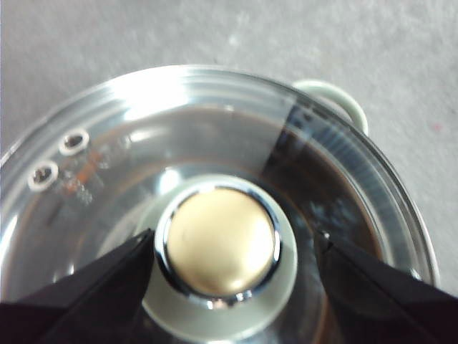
* **the lid near 105,171 left/right of gripper:** Left.
* **the lid near 105,171 range from camera:** 214 mm.
